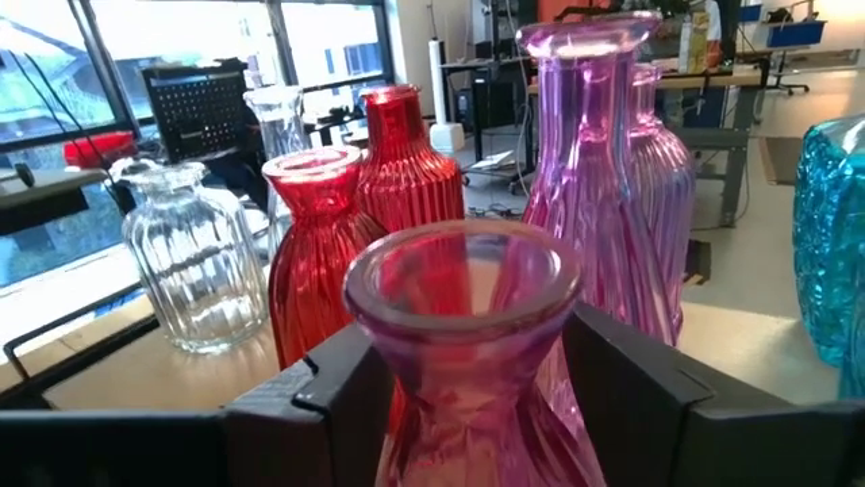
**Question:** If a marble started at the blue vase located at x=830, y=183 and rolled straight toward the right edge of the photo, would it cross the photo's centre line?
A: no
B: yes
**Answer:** A

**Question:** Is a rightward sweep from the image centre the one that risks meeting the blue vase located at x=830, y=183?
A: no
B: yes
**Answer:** B

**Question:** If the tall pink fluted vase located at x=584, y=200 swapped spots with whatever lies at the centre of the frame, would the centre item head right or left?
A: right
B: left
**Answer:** A

